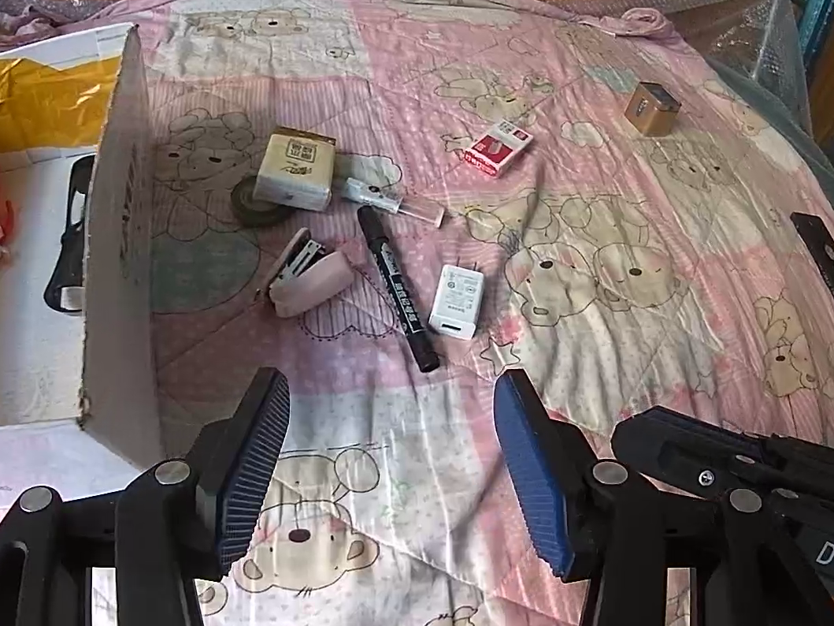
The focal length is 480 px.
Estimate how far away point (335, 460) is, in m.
0.255
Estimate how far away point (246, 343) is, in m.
0.292
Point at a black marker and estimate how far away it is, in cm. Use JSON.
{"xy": [399, 287], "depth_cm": 32.2}
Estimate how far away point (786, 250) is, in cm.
43.7
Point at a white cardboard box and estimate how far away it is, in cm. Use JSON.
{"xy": [120, 271], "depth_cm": 21.9}
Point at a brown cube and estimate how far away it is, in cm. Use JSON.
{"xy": [653, 106], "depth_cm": 50.1}
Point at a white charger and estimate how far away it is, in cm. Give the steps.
Location: (458, 303)
Endpoints: (449, 336), (464, 268)
Size in pixels = sqrt((464 - 449)^2 + (336 - 268)^2) = 70 px
True size ≈ 4.7 cm
Distance = focal length * true size / size in pixels = 480 * 4.7 / 70 = 32.2 cm
